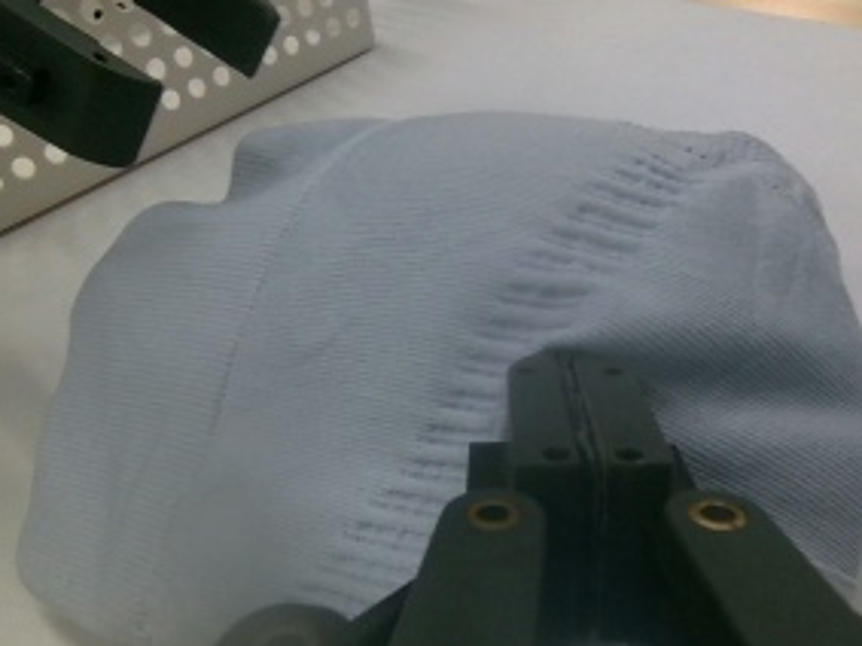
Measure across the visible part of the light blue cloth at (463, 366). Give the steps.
Real span ≈ 18.1 cm
Opposite edges: (51, 412), (854, 323)
Span in pixels = √((854 - 51)² + (412 - 323)²) = 808 px
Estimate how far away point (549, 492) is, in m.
0.078
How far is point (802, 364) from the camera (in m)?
0.109
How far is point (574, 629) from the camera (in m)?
0.083
